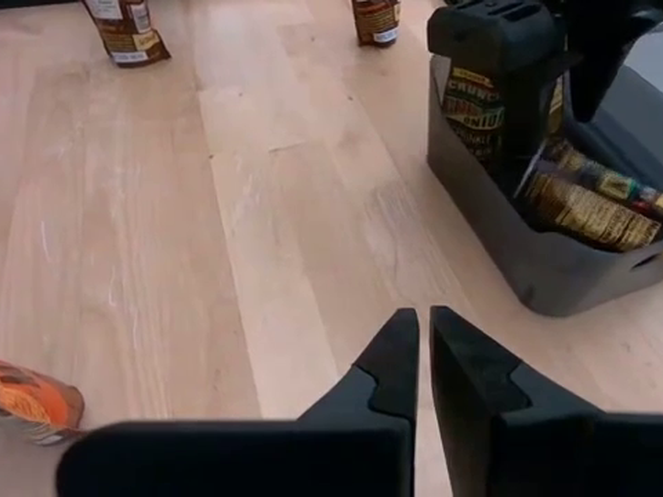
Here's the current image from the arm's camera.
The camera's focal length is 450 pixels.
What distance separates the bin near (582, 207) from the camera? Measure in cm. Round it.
25
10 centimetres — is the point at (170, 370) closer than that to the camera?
No.
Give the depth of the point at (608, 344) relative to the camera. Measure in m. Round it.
0.26
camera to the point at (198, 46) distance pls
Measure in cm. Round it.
47
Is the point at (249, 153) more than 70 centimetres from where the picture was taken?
No.
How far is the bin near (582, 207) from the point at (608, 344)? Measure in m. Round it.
0.09
